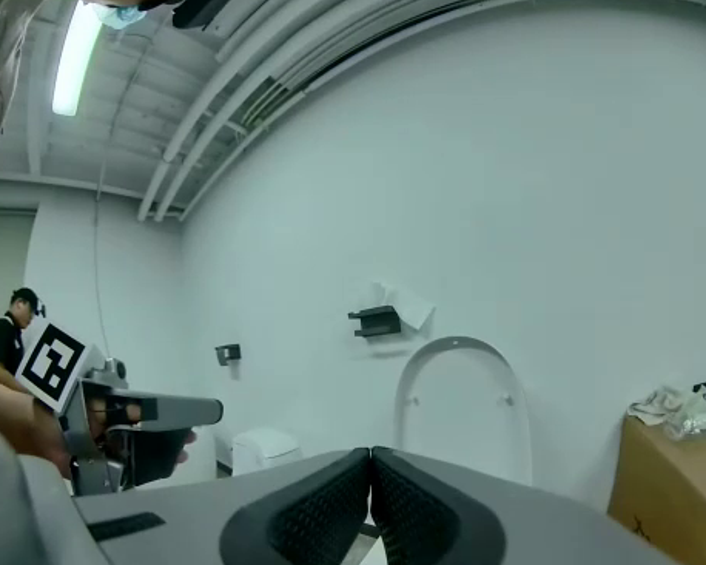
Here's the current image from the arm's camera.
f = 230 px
In terms of distance to the camera, between the toilet seat located at (461,400) and the spot at pixel (313,124) the larger belongs to the spot at pixel (313,124).
Relative to the camera, the spot at pixel (324,417) sits at a depth of 98 centimetres.
Between the spot at pixel (523,321) and the spot at pixel (363,440), the one that comes first in depth is the spot at pixel (523,321).
The spot at pixel (265,380) appears at a camera distance of 125 centimetres.
